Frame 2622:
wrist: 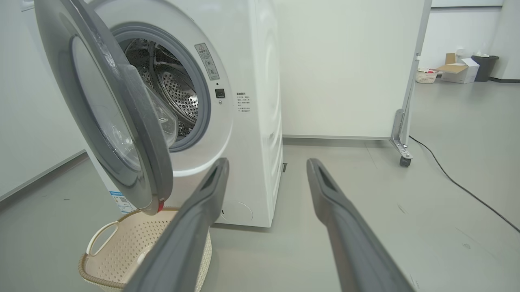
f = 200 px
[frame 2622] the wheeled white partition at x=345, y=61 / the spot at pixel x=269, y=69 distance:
54.9 centimetres
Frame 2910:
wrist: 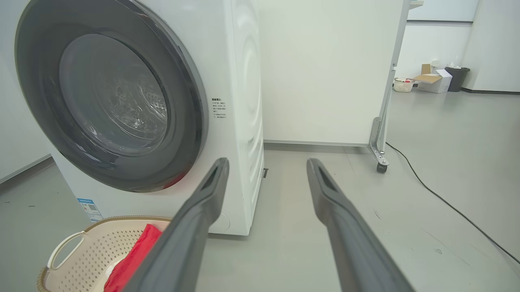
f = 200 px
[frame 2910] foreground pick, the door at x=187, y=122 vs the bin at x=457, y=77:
the door
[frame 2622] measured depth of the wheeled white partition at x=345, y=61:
90.6 centimetres
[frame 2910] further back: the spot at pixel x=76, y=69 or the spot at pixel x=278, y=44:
the spot at pixel x=278, y=44
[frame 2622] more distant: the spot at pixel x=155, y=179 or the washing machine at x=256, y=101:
the washing machine at x=256, y=101
